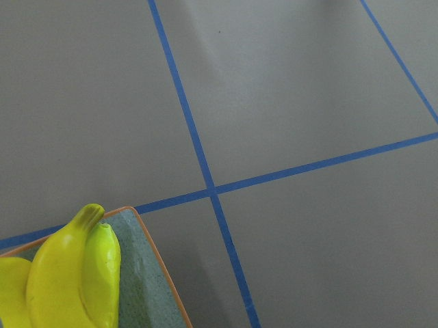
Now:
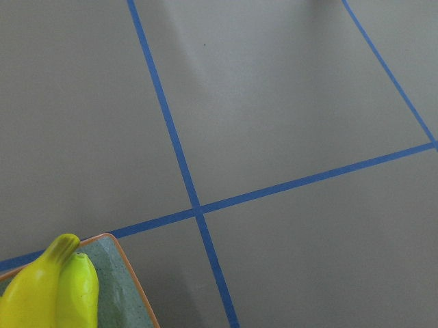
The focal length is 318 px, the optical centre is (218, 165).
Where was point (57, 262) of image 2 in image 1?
[84, 229]
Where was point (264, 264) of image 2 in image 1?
[276, 243]
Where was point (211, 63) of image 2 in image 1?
[225, 50]
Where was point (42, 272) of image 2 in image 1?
[70, 237]
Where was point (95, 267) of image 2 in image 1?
[117, 238]
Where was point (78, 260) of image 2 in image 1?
[102, 229]
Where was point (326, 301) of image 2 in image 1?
[335, 280]
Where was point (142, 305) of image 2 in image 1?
[161, 275]
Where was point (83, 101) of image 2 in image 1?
[103, 84]
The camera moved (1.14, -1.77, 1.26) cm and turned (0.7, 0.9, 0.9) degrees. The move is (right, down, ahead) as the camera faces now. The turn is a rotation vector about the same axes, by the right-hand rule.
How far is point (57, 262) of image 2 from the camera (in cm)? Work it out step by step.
In image 1: (84, 229)
Lens distortion: small
Corrected for the turn = (84, 229) rotated by (-0.7, -0.9, -0.9) degrees = (79, 236)
Shift in y = 236 - 262 = -26 px
Pixels from centre = 236 - 165 = 71 px
Depth = (focal length × move down - pixels from centre × move ahead) / shift = (318 × (-1.77) - 71 × 1.26) / (-26) = (-562.86 - 89.46) / (-26) = -652.32 / (-26) = 25.1 cm
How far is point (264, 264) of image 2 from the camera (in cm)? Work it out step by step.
In image 1: (276, 243)
Lens distortion: small
Corrected for the turn = (276, 243) rotated by (-0.7, -0.9, -0.9) degrees = (272, 246)
Shift in y = 246 - 264 = -18 px
Pixels from centre = 246 - 165 = 81 px
Depth = (focal length × move down - pixels from centre × move ahead) / shift = (318 × (-1.77) - 81 × 1.26) / (-18) = (-562.86 - 102.06) / (-18) = -664.92 / (-18) = 36.9 cm
